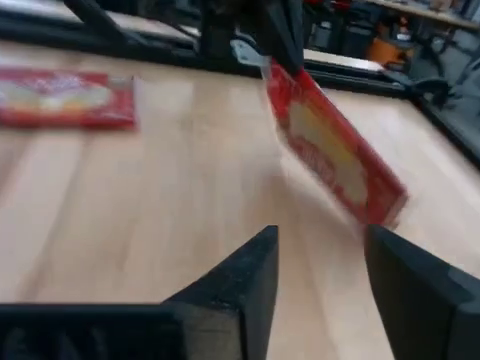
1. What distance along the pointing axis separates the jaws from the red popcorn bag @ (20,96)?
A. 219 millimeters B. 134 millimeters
A. 219 millimeters
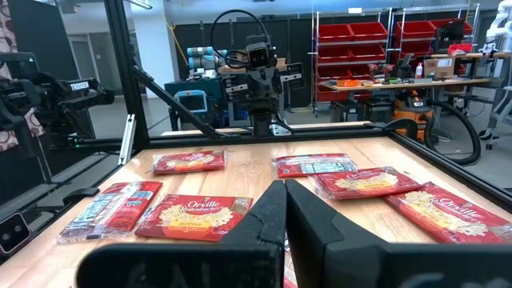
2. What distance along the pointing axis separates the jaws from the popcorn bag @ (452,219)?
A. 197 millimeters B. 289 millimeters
A. 197 millimeters
